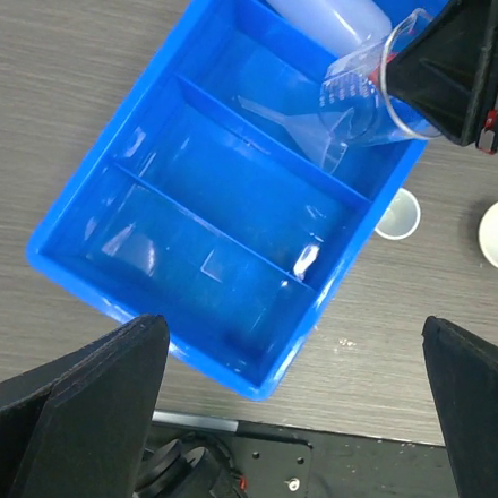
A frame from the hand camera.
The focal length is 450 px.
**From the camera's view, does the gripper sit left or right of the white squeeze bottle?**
left

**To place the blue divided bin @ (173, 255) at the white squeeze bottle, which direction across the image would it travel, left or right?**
right

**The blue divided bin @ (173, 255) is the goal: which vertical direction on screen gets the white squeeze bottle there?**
down

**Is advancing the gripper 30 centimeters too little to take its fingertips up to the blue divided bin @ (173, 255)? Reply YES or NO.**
NO

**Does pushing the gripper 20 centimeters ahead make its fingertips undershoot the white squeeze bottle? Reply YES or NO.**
YES

